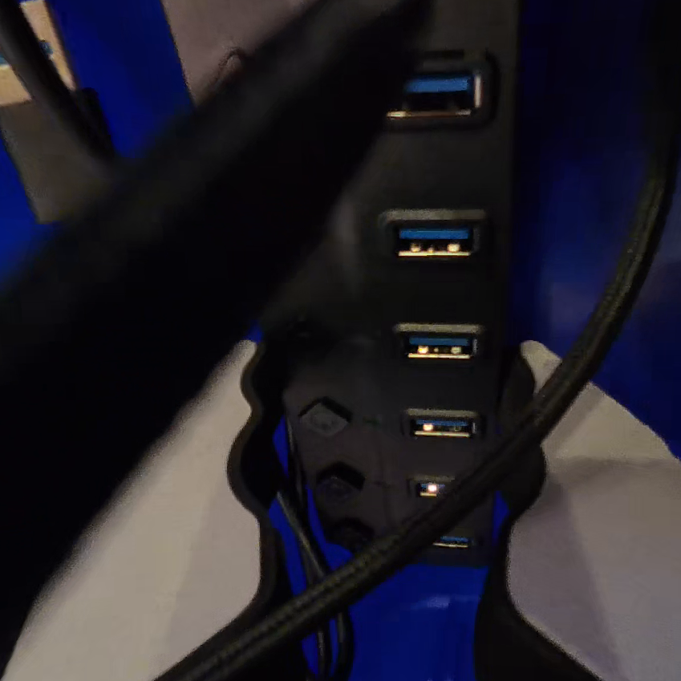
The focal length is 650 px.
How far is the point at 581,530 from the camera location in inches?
3.06

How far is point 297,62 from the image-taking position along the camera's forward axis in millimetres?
69

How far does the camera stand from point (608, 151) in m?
0.139

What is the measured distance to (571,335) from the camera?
167 mm

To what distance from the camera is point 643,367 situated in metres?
0.165

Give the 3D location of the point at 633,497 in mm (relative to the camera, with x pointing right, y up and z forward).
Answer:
(40, -22, 82)

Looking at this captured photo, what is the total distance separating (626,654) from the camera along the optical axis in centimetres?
6.2

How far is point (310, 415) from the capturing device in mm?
131

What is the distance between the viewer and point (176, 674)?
64mm

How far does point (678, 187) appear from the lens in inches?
5.44

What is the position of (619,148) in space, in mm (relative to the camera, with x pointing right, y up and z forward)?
(61, 39, 138)
